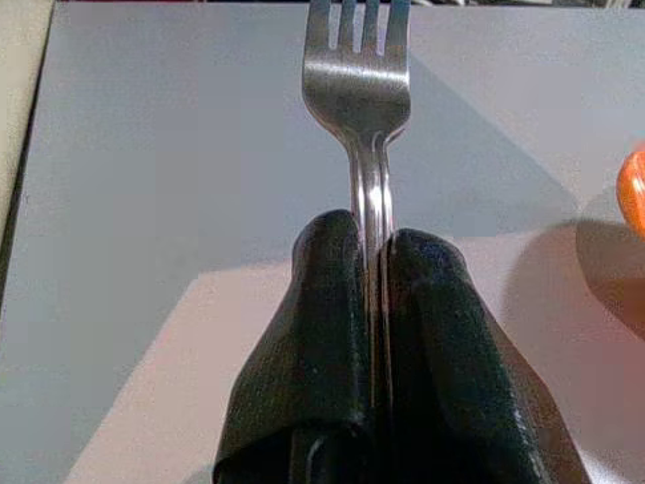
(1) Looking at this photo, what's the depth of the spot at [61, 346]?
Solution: 0.219 m
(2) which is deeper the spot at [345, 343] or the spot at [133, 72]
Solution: the spot at [133, 72]
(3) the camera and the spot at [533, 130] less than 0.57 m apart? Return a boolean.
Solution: true
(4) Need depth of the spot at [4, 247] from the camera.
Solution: 0.264 m
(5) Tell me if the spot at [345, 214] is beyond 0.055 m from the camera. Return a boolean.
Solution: true
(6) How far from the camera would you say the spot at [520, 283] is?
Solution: 0.270 m
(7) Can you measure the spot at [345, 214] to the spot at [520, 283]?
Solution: 0.197 m
